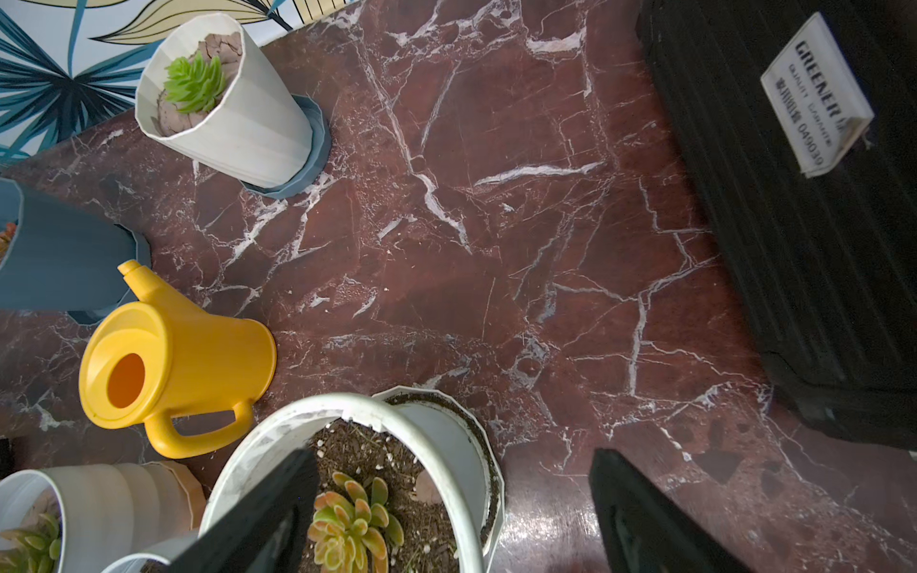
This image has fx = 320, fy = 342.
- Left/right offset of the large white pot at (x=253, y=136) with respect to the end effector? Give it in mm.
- 205mm left to line up with the large white pot at (x=253, y=136).
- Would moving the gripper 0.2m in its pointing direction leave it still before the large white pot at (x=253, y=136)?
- Yep.
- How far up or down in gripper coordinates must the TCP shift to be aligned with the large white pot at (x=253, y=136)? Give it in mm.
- The up/down offset of the large white pot at (x=253, y=136) from the tool axis, in the tool frame, is 65mm up.
